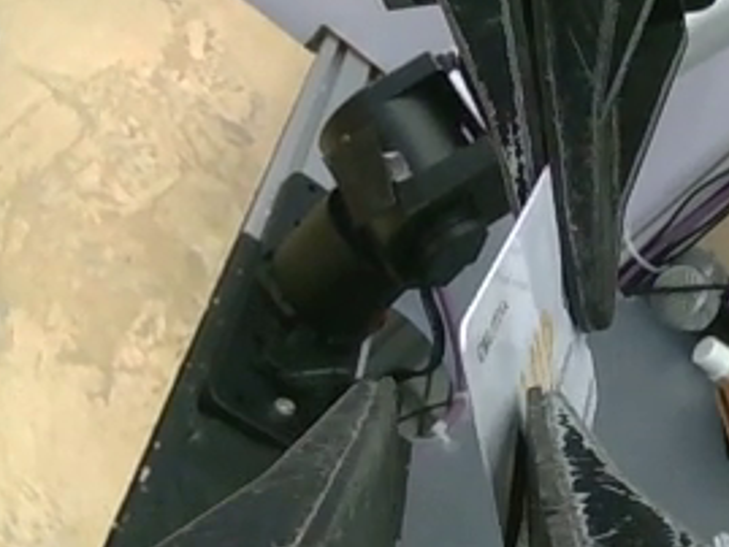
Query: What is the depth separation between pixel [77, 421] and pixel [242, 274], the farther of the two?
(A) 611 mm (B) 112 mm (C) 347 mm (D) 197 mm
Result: (B) 112 mm
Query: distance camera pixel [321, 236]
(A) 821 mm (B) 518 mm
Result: (B) 518 mm
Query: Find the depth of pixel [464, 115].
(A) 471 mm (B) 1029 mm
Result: (A) 471 mm
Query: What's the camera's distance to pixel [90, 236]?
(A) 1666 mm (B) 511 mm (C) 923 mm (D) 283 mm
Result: (B) 511 mm
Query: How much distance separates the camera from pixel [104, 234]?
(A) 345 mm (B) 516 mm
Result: (B) 516 mm
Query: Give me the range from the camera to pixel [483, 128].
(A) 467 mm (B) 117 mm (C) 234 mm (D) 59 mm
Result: (A) 467 mm
